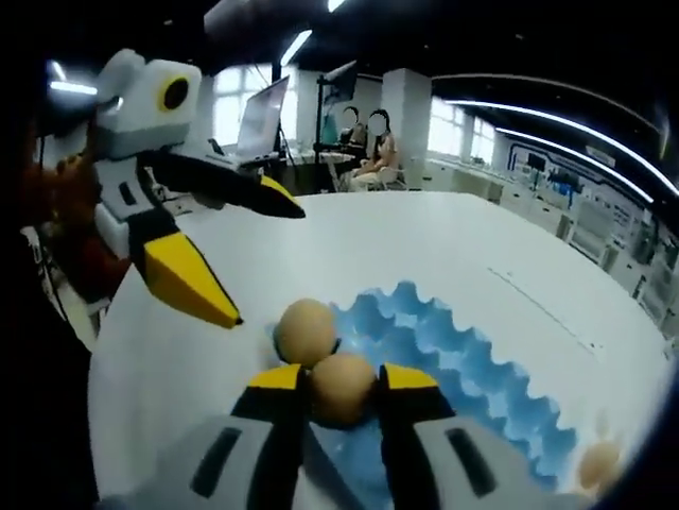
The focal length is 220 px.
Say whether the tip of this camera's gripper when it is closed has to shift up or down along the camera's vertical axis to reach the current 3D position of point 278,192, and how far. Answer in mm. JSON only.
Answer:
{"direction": "up", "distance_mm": 111}

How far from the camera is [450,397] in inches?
4.56

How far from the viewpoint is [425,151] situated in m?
3.952

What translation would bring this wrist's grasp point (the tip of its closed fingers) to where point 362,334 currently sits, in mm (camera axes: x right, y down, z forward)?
(5, 3, 49)

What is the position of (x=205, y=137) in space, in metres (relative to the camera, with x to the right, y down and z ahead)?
(-2.410, -2.204, 2.900)

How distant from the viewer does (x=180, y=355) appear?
15.1 cm

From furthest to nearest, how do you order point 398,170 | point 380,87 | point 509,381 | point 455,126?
point 455,126 > point 380,87 > point 398,170 > point 509,381

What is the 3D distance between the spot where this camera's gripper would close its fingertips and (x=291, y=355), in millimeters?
45

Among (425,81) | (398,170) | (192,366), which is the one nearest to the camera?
(192,366)

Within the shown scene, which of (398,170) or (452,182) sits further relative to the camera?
(452,182)

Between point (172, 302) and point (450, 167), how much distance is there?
325.3 centimetres

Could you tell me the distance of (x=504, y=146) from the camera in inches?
189.41

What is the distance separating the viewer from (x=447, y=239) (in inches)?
15.80

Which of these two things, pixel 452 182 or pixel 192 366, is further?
pixel 452 182

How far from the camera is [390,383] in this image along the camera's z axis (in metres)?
0.088

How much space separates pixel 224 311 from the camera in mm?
75

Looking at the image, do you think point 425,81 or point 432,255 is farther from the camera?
point 425,81

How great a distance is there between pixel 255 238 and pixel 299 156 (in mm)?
1789

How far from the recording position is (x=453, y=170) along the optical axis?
2.547 m

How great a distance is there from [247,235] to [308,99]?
442.7cm

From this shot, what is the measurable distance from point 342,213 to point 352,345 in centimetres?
37.6

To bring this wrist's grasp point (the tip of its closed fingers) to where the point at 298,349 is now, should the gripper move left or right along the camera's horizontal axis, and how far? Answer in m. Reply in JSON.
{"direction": "left", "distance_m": 0.039}

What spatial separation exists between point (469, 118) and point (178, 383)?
692.3 cm

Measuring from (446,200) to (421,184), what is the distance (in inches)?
128.40

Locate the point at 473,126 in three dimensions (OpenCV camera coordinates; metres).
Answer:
(3.655, -3.797, 4.550)

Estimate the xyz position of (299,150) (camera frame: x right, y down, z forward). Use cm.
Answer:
(-47.3, -124.6, 220.5)

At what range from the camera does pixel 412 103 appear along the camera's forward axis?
3.205 m
